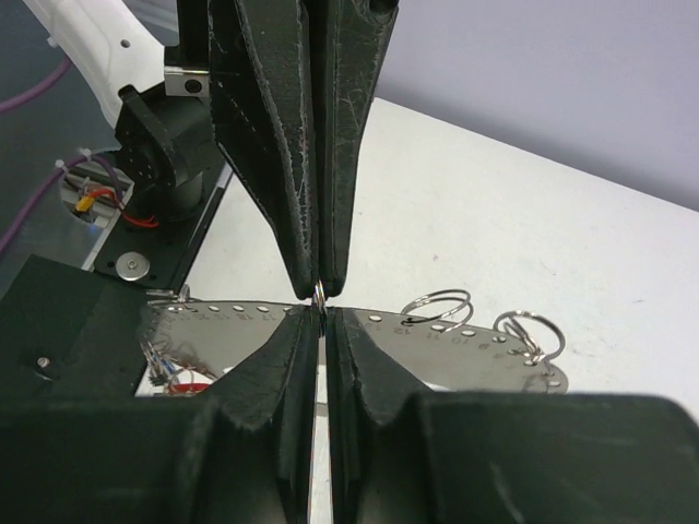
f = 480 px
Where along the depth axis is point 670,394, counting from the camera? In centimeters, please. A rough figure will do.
I'd say 54 centimeters.

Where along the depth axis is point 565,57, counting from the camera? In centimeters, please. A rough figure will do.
I'd say 57 centimeters.

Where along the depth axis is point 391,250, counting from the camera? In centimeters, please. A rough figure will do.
I'd say 53 centimeters.

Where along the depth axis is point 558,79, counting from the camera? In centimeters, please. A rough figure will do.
I'd say 60 centimeters.

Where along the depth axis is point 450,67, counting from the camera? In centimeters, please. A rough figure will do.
I'd say 61 centimeters.

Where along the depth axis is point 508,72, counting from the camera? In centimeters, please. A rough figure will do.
I'd say 60 centimeters.

